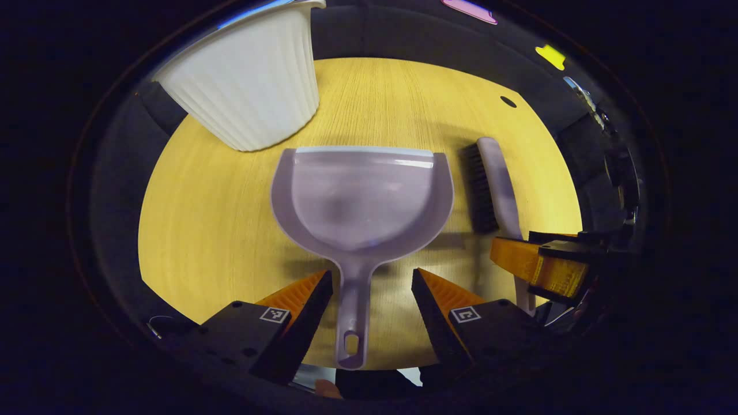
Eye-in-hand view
Is point (308, 229) in excess of 33 cm from the lens?

No

camera distance: point (258, 319) less than point (311, 219)?

Yes

Camera distance of point (231, 291) (cm)? Digits only.

14.2

Tell me which of point (253, 227) and point (415, 144) sits nearer to the lens.

point (253, 227)

